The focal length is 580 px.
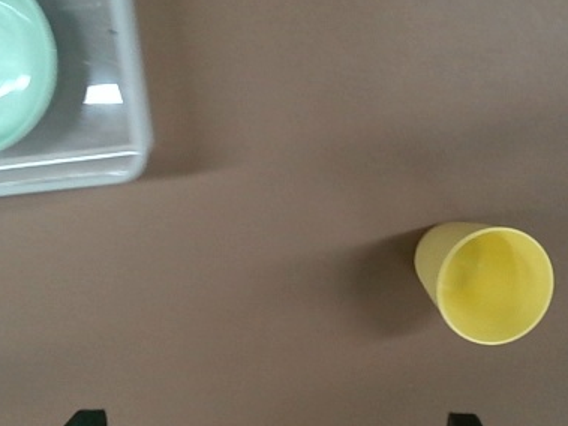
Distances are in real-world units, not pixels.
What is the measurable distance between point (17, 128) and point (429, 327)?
0.32m

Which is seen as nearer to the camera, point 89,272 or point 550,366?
point 89,272

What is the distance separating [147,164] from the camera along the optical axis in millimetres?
410

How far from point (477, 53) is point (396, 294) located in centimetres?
18.7

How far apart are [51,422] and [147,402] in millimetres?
71

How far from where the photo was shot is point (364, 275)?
433 mm

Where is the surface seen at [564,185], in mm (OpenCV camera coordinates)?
(215, -21, 435)

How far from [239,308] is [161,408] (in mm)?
97

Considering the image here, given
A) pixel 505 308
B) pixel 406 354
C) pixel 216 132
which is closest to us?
pixel 505 308

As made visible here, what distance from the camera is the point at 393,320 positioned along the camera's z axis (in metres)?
0.44

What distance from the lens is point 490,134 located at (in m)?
0.42

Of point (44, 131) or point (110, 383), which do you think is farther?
point (110, 383)

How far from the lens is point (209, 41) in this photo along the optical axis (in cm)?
40.1

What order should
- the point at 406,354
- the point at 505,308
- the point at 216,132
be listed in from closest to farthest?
the point at 505,308, the point at 216,132, the point at 406,354

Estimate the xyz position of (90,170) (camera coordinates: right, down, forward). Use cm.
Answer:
(-13.2, -2.9, 40.4)

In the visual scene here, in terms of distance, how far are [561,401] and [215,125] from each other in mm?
354

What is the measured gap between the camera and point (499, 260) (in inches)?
15.85

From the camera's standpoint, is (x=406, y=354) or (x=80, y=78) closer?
(x=80, y=78)

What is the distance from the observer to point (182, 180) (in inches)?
16.26

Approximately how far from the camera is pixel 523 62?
0.42m

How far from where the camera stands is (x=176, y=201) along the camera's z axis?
16.33 inches

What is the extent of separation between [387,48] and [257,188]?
0.14 meters

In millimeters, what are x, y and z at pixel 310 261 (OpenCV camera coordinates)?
(20, 36, 428)
